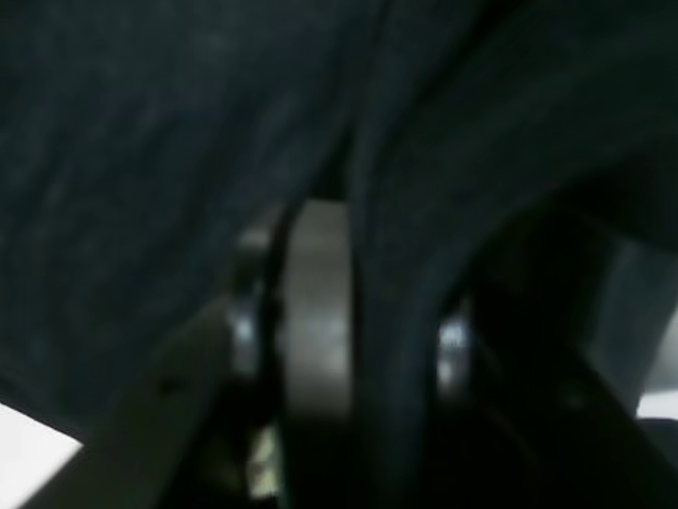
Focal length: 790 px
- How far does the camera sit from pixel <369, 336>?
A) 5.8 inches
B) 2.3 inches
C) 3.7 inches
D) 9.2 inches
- C
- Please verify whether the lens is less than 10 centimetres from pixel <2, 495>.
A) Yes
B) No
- B
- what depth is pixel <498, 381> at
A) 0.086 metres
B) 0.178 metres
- A
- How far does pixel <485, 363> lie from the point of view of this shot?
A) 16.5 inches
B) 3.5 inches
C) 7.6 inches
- B
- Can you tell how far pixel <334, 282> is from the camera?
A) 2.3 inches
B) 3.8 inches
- B
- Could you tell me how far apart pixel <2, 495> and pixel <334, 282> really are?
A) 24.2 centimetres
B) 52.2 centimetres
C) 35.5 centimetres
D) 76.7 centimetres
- A
